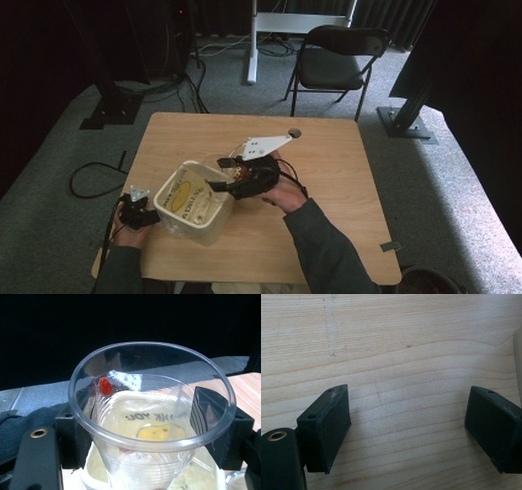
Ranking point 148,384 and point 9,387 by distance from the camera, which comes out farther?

point 9,387

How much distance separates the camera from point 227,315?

around 4 ft

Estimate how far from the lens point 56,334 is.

around 4 ft

